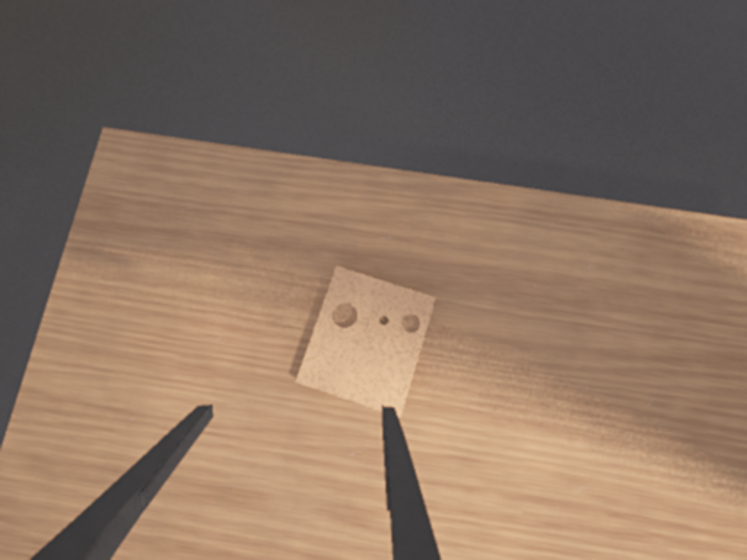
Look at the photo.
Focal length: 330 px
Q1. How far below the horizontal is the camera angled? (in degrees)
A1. 80

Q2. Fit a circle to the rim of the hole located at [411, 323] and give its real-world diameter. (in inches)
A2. 0.6

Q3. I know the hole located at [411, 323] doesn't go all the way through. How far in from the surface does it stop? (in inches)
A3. 0.2

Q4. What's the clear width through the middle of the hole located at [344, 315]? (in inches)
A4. 0.8

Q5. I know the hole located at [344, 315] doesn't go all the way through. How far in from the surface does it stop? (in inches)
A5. 0.3

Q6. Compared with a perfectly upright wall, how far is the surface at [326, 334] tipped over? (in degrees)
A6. 90

